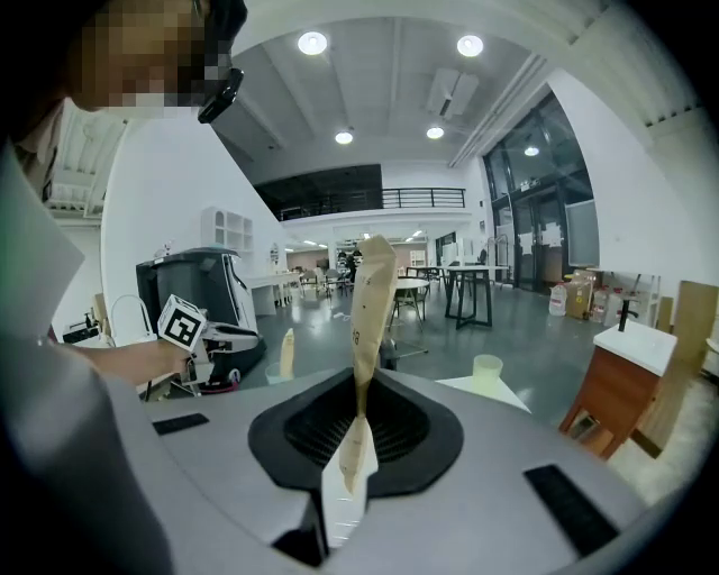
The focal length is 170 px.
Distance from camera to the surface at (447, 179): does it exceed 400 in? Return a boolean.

false

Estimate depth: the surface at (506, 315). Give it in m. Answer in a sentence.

The depth of the surface at (506, 315) is 2.153 m.

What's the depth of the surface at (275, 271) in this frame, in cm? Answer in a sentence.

From the lens, the surface at (275, 271) is about 395.9 cm away.

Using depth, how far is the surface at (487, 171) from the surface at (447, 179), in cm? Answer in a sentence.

As the crow flies, the surface at (487, 171) to the surface at (447, 179) is 160.4 cm.

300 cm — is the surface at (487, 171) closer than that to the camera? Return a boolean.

false

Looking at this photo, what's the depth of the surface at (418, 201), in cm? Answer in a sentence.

The surface at (418, 201) appears at a camera distance of 597.6 cm.

